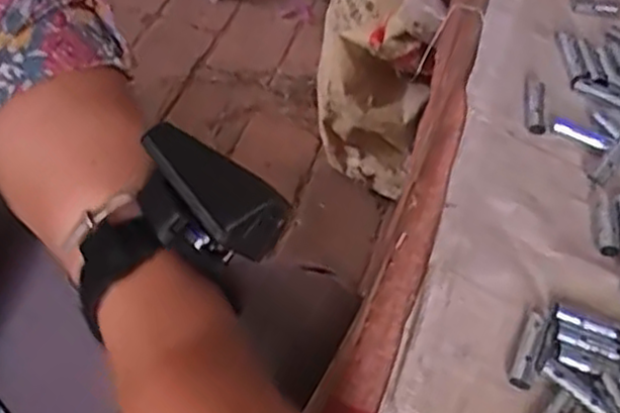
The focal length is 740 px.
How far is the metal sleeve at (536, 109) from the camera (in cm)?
48.4
